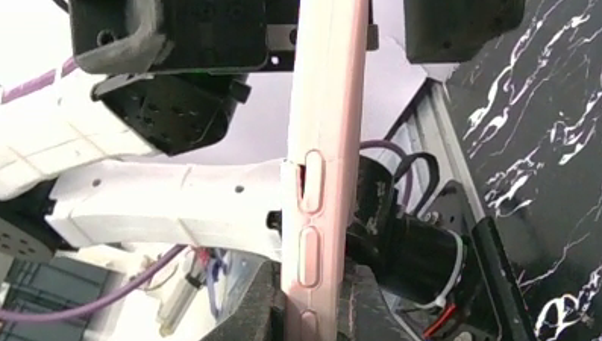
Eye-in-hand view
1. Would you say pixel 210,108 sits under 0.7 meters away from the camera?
Yes
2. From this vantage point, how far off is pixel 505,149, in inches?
20.6 inches
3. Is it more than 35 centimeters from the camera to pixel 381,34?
Yes
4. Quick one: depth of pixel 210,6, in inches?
8.6 inches
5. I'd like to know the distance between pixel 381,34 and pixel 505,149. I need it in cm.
24.1 centimeters
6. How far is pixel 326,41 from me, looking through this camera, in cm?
11.8 centimeters
